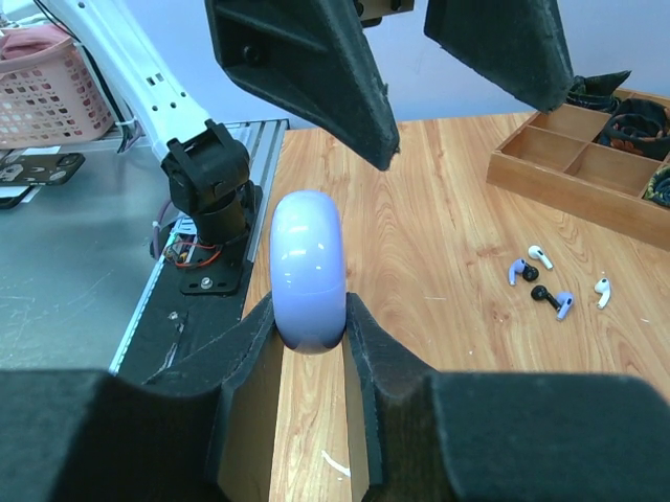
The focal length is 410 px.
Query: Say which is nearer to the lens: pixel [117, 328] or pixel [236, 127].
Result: Pixel [117, 328].
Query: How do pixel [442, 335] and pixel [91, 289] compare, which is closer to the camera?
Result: Pixel [442, 335].
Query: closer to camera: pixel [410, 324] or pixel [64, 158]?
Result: Pixel [410, 324].
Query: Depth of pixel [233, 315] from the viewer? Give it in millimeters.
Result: 452 mm.
